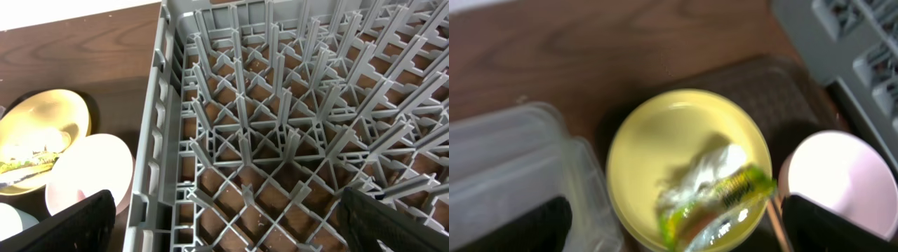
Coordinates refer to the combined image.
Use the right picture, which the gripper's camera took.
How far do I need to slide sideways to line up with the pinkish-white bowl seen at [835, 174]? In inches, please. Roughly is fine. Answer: Compared with the fingertips, the pinkish-white bowl seen at [835, 174] sits off to the side by 8 inches to the right.
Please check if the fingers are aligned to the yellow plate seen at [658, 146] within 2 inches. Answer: nope
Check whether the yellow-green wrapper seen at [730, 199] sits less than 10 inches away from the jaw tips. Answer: yep
